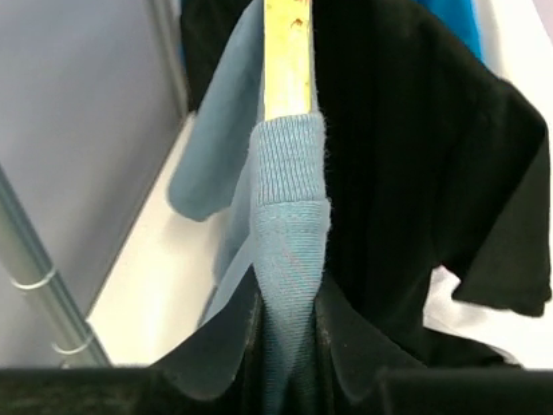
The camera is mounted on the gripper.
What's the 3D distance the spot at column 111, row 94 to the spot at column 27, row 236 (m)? roughly 0.468 metres
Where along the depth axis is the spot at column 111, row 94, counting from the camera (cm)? roughly 68.4 centimetres
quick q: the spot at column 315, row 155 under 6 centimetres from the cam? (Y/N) N
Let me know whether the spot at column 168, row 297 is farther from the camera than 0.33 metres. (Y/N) Y
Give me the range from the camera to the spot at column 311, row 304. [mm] roughly 111 millimetres
